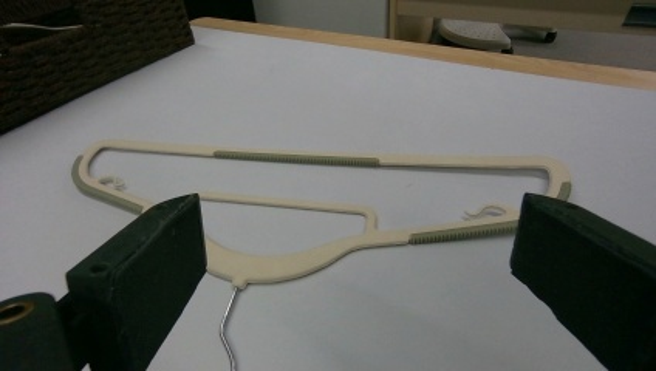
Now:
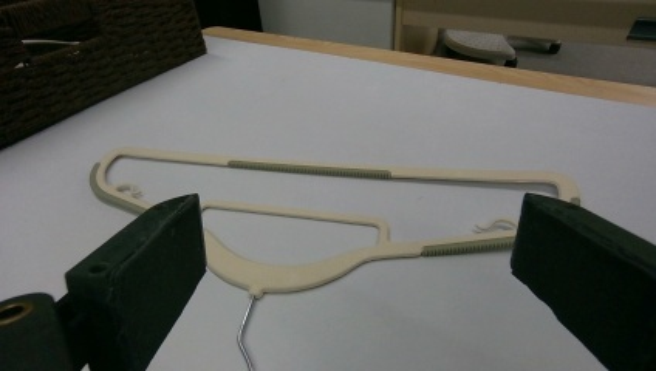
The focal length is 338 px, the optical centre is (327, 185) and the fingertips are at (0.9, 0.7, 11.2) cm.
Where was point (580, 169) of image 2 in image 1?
[573, 153]
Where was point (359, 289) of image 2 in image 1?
[345, 279]
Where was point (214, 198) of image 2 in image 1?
[199, 189]
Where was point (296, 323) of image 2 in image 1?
[280, 314]
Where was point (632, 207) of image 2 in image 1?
[625, 191]
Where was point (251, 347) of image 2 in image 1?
[233, 339]
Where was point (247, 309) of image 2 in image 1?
[230, 301]
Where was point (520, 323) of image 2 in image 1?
[511, 311]
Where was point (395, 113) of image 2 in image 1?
[385, 100]
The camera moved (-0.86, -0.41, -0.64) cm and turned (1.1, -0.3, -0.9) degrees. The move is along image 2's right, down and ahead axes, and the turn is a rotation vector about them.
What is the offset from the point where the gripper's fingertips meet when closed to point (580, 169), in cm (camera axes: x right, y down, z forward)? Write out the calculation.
Same point in image 1: (573, 153)
Lens distortion: small
Corrected for the turn = (573, 153) rotated by (-1.1, 0.3, 0.9) degrees = (576, 163)
Parallax in y = 163 - 169 = -6 px, too small to triangulate
Depth by eye ~ 26.8 cm
Right of the camera ~ 20.4 cm
Down from the camera ~ -1.3 cm
Offset = (right, down, depth) - fingertips = (20.4, -1.3, 26.8) - (0.9, 0.7, 11.2) = (19.5, -2.0, 15.6) cm
Between the fingers? no
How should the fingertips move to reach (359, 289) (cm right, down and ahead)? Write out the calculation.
Same point in image 1: (345, 279)
Lens distortion: small
Corrected for the turn = (345, 279) rotated by (-1.1, 0.3, 0.9) degrees = (345, 286)
Parallax in x = 345 - 359 = -14 px
Pixels from centre = 345 - 327 = 18 px
Depth = (focal length * move right - pixels from centre * move ahead) / parallax = (338 * (-0.86) - 18 * (-0.64)) / (-14) = (-290.68 - (-11.52)) / (-14) = -279.16 / (-14) = 19.9 cm
Right of the camera = (x - centre x) * depth / focal length = (359 - 327) * 19.9 / 338 = 1.9 cm
Down from the camera = (y - centre y) * depth / focal length = (289 - 185) * 19.9 / 338 = 6.1 cm
Offset = (right, down, depth) - fingertips = (1.9, 6.1, 19.9) - (0.9, 0.7, 11.2) = (1.0, 5.4, 8.7) cm
Between the fingers? no
